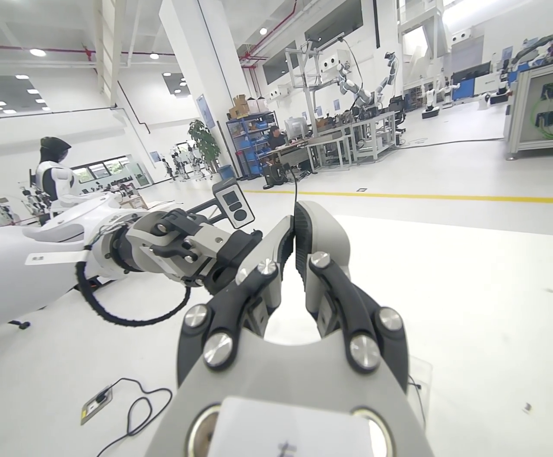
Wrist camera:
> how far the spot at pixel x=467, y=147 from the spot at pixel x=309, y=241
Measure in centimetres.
About 424.9 centimetres, straight-line.
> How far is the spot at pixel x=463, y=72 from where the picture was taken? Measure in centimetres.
I'd say 508.8 centimetres.
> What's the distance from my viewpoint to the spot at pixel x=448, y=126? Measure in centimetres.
The spot at pixel x=448, y=126 sits about 437.1 centimetres away.
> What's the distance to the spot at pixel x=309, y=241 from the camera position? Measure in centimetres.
Close to 10.1 centimetres.
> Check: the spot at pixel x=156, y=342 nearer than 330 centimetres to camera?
Yes
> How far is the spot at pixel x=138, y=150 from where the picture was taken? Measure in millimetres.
That's 6125 millimetres.
